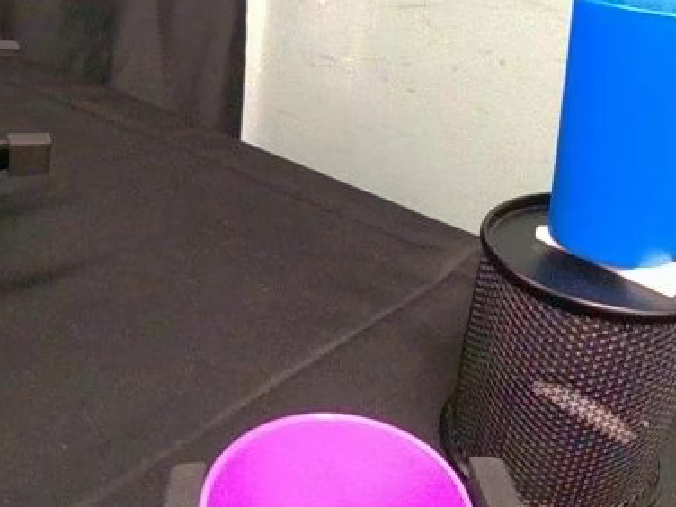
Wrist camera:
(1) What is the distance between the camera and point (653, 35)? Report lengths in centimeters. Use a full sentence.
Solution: Measured from the camera, point (653, 35) is 20.2 cm away.
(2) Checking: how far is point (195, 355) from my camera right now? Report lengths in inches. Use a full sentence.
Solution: The z-distance from the camera to point (195, 355) is 13.2 in.
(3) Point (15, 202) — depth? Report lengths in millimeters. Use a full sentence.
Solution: Looking through the camera, point (15, 202) is about 464 mm away.
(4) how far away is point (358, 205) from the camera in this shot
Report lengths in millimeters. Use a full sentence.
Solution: The distance between the lens and point (358, 205) is 510 mm.
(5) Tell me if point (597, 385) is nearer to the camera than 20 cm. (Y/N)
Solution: N
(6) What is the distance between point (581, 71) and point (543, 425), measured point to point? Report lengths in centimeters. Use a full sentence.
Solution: As the crow flies, point (581, 71) to point (543, 425) is 12.0 cm.
